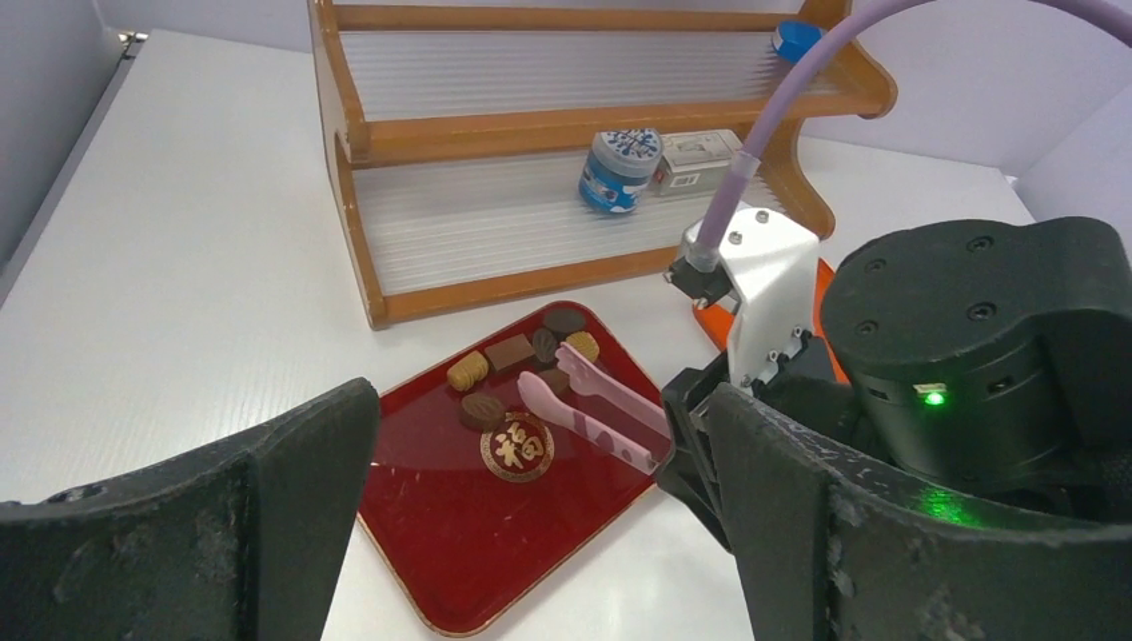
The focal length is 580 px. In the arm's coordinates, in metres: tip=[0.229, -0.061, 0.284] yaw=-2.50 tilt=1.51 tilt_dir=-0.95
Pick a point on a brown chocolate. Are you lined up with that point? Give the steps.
Brown chocolate: pixel (513, 350)
Spot straight below the gripper: (446, 591)
Gap right in the image: about 0.029 m
Gap up in the image: about 0.176 m
Image right, in the arm's axes = (cos(yaw), sin(yaw)) = (cos(-2.50), sin(-2.50)) = (-0.801, -0.598)
Image up, in the arm's axes = (-sin(yaw), cos(yaw)) = (0.598, -0.801)
Move = gap right * image right + gap up * image up = 0.029 * (-0.801, -0.598) + 0.176 * (0.598, -0.801) = (0.082, -0.158) m
Target = tip + move = (0.229, -0.061) + (0.082, -0.158) = (0.311, -0.219) m
Length of the move = sqrt(0.082^2 + (-0.158)^2) = 0.178 m
Lined up (within 0.02 m)? 0.178 >= 0.02, so no
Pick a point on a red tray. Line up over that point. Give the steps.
Red tray: pixel (473, 528)
Spot straight below the gripper: (446, 591)
Gap right in the image: about 0.013 m
Gap up in the image: about 0.040 m
Image right, in the arm's axes = (cos(yaw), sin(yaw)) = (cos(-2.50), sin(-2.50)) = (-0.801, -0.598)
Image up, in the arm's axes = (-sin(yaw), cos(yaw)) = (0.598, -0.801)
Move = gap right * image right + gap up * image up = 0.013 * (-0.801, -0.598) + 0.040 * (0.598, -0.801) = (0.014, -0.040) m
Target = tip + move = (0.229, -0.061) + (0.014, -0.040) = (0.243, -0.101) m
Length of the move = sqrt(0.014^2 + (-0.040)^2) = 0.042 m
Already lined up (within 0.02 m)? 0.042 >= 0.02, so no
